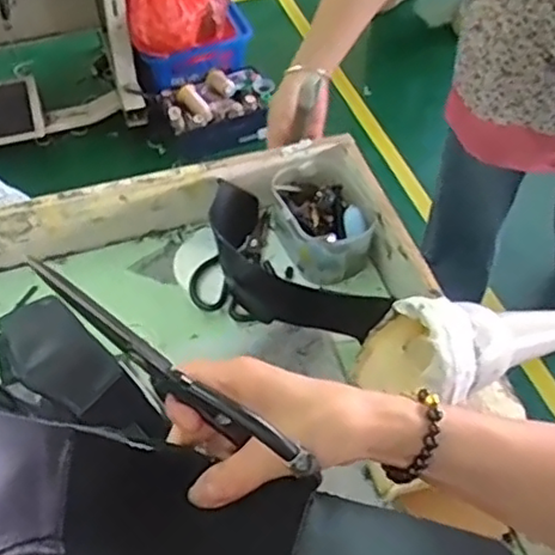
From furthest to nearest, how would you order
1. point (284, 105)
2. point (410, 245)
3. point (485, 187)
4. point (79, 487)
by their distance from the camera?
point (485, 187)
point (284, 105)
point (410, 245)
point (79, 487)

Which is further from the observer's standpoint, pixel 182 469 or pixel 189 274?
pixel 189 274

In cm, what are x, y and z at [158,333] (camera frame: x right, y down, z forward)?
(-13.0, 6.1, 75.8)

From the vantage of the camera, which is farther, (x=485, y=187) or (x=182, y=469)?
(x=485, y=187)

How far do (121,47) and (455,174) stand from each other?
984mm

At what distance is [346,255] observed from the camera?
0.761 meters

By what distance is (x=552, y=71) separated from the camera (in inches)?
41.67

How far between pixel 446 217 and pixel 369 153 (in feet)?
1.984

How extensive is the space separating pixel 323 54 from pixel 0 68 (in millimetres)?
1559

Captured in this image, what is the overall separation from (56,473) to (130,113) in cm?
166.0

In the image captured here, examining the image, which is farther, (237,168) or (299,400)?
(237,168)

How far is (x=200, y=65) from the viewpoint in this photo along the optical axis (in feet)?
6.341

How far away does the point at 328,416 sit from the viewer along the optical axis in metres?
0.374

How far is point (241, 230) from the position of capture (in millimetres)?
816

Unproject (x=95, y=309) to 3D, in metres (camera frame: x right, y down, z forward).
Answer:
(-0.090, 0.016, 0.341)

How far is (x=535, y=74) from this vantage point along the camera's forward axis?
1.068 metres

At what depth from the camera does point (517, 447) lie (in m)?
0.393

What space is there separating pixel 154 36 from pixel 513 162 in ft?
3.252

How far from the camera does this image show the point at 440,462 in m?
0.396

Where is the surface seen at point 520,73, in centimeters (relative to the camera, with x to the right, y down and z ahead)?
(37.4, -31.4, 107.6)

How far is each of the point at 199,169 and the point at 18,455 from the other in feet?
1.660

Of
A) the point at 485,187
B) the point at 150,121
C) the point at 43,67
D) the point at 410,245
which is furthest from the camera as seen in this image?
the point at 43,67

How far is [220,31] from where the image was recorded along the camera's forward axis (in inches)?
72.97
